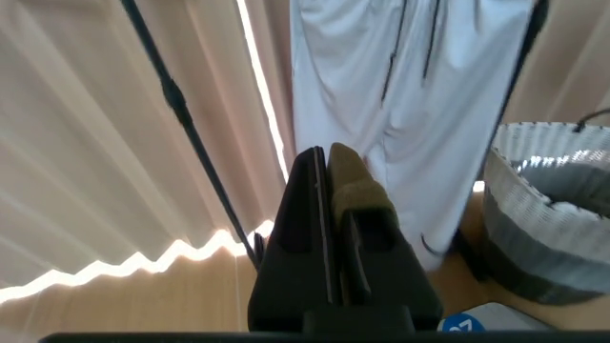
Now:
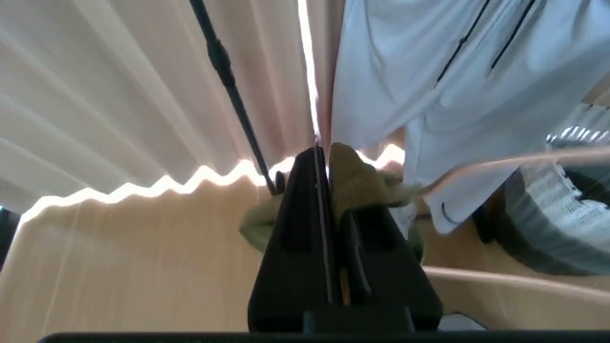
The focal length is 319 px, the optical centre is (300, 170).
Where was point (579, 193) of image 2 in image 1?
[547, 199]
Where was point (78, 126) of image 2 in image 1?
[41, 200]
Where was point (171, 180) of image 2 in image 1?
[142, 257]
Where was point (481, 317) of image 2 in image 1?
out of view
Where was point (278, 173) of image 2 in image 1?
[257, 236]
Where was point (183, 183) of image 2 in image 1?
[155, 260]
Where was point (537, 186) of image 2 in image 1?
[509, 203]
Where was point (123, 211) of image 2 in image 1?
[91, 293]
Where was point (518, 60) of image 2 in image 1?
[442, 62]
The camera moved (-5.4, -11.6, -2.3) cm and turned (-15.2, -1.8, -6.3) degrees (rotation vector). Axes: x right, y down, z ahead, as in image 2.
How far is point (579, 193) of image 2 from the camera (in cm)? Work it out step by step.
In image 1: (547, 199)
Lens distortion: small
Corrected for the turn = (547, 199) rotated by (15.2, 1.8, 6.3) degrees = (563, 142)
Shift in y = 142 - 193 = -51 px
Pixels from centre = 142 - 170 = -28 px
Depth = (focal length * move down - pixels from centre * move ahead) / shift = (319 * (-11.6) - (-28) * (-2.3)) / (-51) = (-3700.4 - 64.4) / (-51) = -3764.8 / (-51) = 73.8 cm
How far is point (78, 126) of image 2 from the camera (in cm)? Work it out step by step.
In image 1: (41, 200)
Lens distortion: small
Corrected for the turn = (41, 200) rotated by (15.2, 1.8, 6.3) degrees = (55, 87)
Shift in y = 87 - 126 = -39 px
Pixels from centre = 87 - 170 = -83 px
Depth = (focal length * move down - pixels from centre * move ahead) / shift = (319 * (-11.6) - (-83) * (-2.3)) / (-39) = (-3700.4 - 190.9) / (-39) = -3891.3 / (-39) = 99.8 cm
